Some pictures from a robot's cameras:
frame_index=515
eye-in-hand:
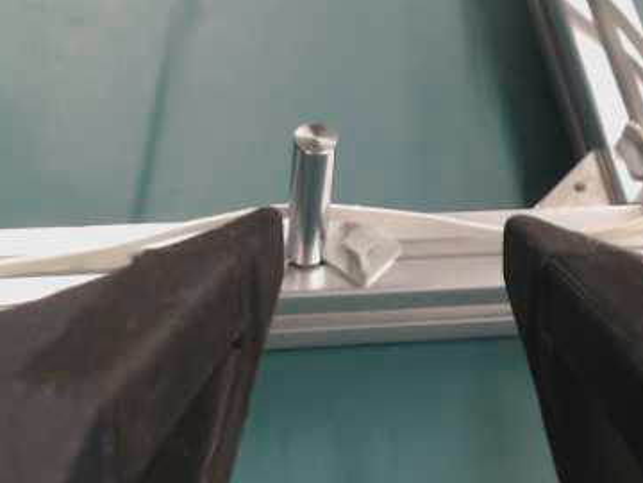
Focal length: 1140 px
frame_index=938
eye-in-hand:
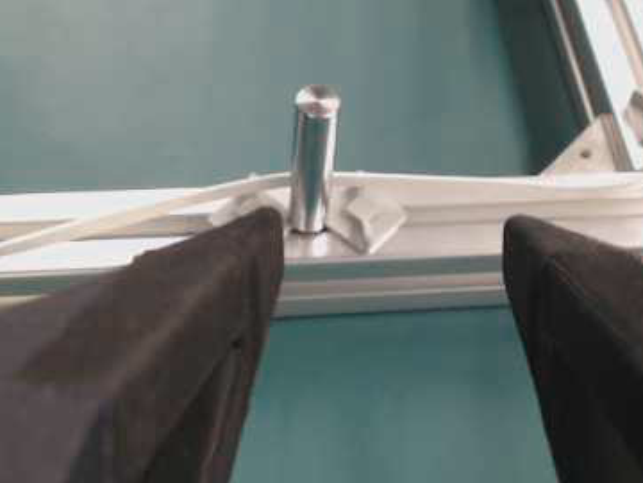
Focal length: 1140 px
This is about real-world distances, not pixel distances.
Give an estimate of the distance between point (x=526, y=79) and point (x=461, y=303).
11.0 cm.
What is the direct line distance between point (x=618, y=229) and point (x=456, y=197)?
5.3 cm.
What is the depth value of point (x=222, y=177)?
38.8 cm.
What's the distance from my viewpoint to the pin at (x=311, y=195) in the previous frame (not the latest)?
32.4 cm.
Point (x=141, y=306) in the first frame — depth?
9.9 cm.
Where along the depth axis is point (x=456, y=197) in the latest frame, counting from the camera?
36.0 cm.
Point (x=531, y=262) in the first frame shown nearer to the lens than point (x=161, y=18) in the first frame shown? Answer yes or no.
Yes.
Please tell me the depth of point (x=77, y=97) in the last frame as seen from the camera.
40.6 cm.
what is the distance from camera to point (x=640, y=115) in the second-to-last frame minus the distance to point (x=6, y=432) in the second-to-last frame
33.1 cm.
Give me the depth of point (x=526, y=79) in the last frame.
42.7 cm.
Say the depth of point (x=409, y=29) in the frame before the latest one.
46.0 cm.
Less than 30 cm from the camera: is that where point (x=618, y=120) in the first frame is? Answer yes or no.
No.
